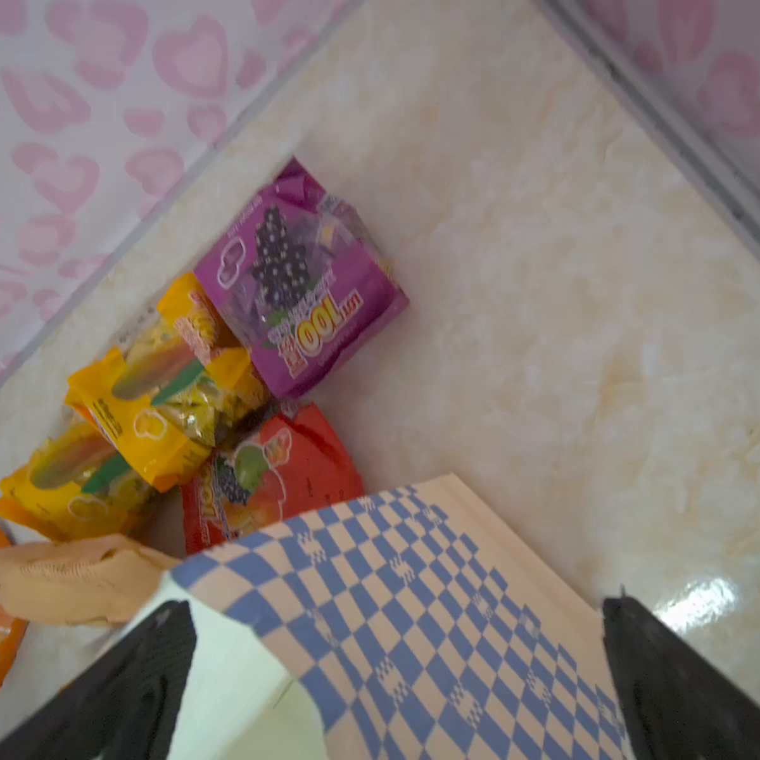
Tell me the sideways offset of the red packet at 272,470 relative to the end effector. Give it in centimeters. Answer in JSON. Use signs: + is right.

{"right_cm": -10.1}

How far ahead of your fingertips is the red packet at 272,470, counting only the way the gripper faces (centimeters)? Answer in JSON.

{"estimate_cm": 22.8}

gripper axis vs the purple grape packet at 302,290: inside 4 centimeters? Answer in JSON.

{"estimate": false}

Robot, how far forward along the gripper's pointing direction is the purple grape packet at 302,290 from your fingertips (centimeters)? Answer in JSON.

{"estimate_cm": 27.4}

